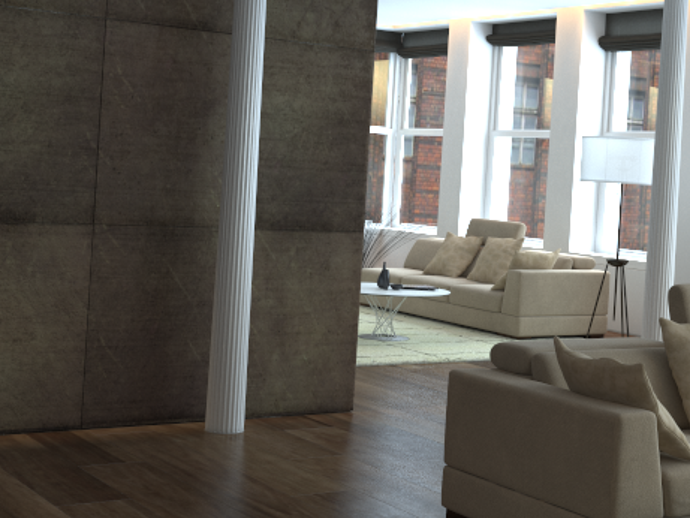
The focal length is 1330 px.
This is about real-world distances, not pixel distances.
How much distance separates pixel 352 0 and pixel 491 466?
3.19 metres

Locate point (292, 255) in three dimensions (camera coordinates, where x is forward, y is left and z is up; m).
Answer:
(7.19, 0.27, 0.02)

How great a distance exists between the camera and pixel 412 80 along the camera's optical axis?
1564cm

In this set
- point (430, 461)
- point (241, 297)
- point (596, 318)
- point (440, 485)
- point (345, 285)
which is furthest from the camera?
point (596, 318)

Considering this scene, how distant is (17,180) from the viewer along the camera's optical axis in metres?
6.41

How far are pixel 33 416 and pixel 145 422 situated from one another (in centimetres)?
57

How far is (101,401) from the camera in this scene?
6728 mm

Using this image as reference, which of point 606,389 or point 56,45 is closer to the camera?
point 606,389

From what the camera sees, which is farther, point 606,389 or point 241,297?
point 241,297

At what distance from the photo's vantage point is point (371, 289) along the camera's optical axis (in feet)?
34.4

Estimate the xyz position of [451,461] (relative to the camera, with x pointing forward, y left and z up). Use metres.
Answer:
(5.20, -0.42, -0.79)

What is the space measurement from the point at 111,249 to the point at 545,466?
282 cm

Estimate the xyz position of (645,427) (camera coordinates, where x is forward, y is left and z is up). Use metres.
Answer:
(4.44, -1.01, -0.57)

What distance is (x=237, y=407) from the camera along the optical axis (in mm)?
6756

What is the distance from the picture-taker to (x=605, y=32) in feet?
41.3

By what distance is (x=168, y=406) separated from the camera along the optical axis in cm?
691

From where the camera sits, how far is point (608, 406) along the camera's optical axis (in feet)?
14.8

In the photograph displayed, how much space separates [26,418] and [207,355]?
3.12ft

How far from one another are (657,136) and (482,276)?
3.93 meters

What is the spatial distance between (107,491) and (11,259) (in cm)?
145

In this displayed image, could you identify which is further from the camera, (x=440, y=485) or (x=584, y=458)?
(x=440, y=485)

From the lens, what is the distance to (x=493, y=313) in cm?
1119

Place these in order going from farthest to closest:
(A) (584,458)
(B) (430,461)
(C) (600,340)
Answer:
(B) (430,461) → (C) (600,340) → (A) (584,458)
